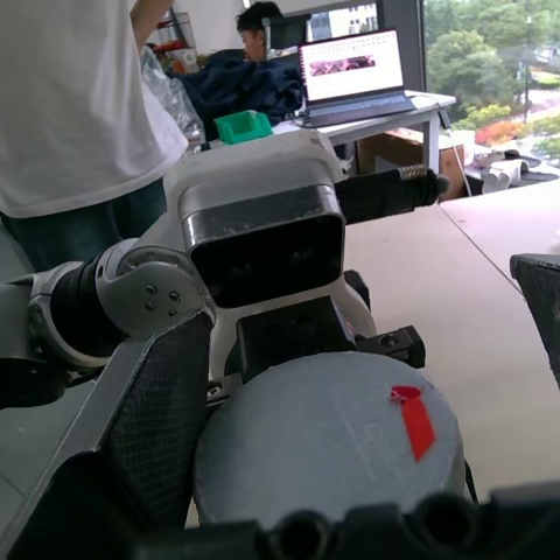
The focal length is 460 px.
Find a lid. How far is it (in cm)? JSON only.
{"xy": [328, 438], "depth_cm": 8.0}
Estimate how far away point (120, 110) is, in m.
0.932
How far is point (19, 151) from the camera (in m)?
0.886
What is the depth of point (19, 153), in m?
0.888
